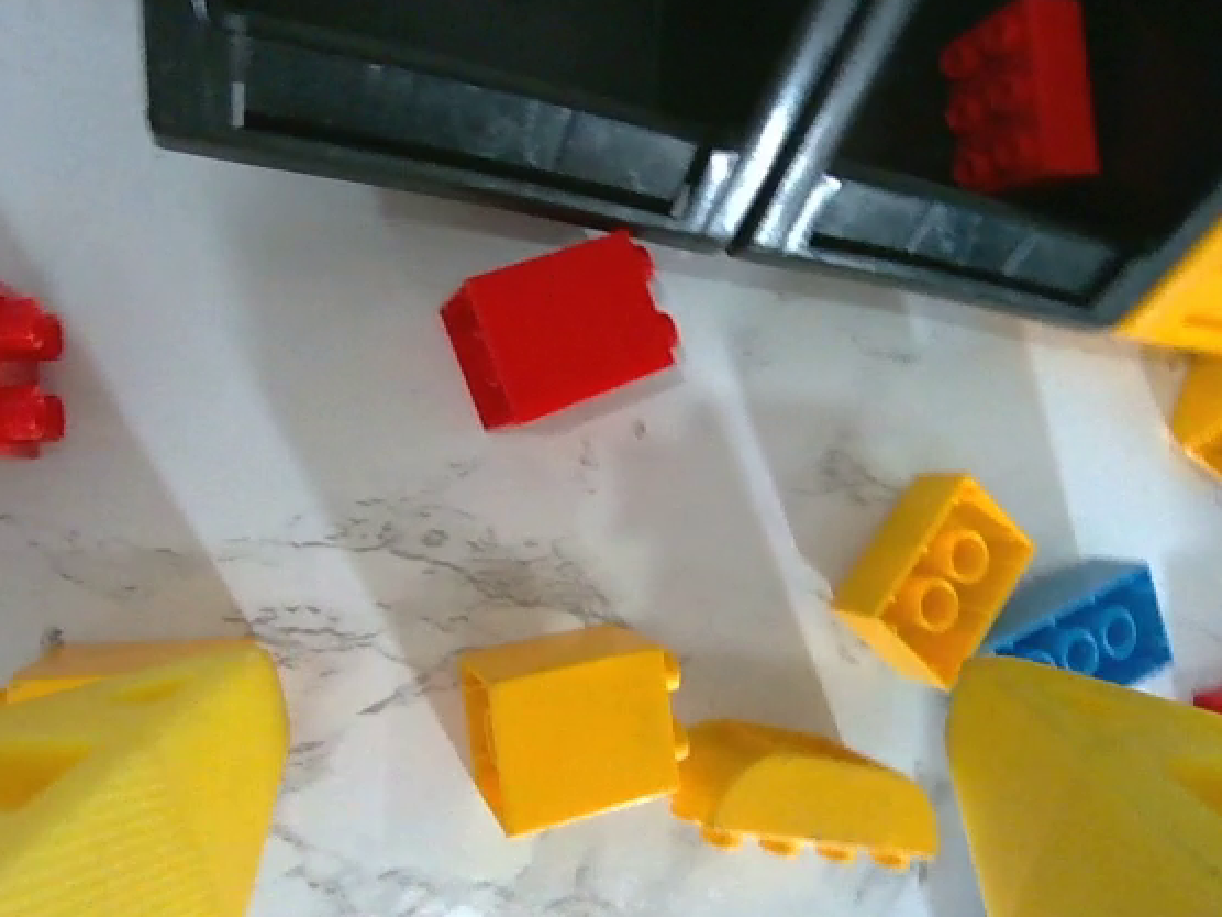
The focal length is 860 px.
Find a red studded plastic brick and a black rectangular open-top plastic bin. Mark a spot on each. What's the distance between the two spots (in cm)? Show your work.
Red studded plastic brick: at (559, 328), depth: about 17.9 cm
Black rectangular open-top plastic bin: at (623, 80), depth: about 21.7 cm
Offset in the image plane: about 6.9 cm
Depth offset = 21.7 - 17.9 = 3.8 cm
Straight-line distance = sqrt(offset in the image plane^2 + depth offset^2) = sqrt(6.9^2 + 3.8^2) = 7.9 cm
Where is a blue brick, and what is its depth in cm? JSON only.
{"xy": [1086, 619], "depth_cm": 24.4}
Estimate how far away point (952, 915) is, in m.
0.245
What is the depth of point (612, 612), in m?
0.213
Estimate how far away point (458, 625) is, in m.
0.200
